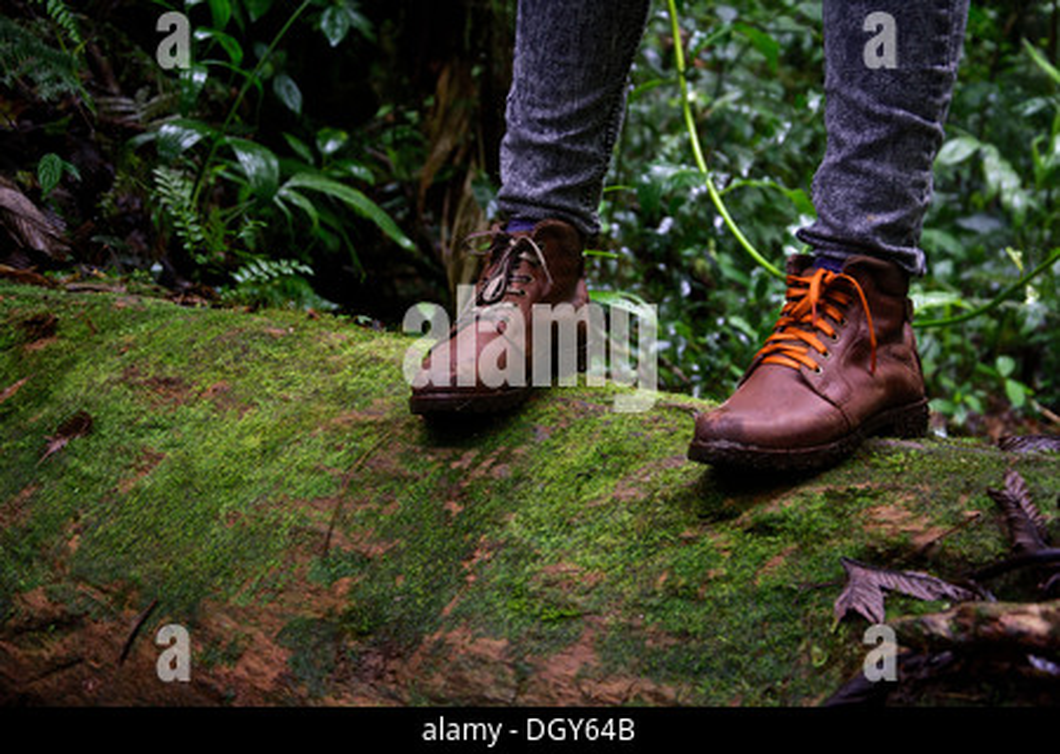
Length of the brown leather boot seen at (823,373) (longest side)? (in cm) Say it as you would aloud.
twenty-seven centimetres
Which of these is closer to the viewer: the dry fallen leaf seen at (889,580) or the boot sole seen at (816,453)?
the dry fallen leaf
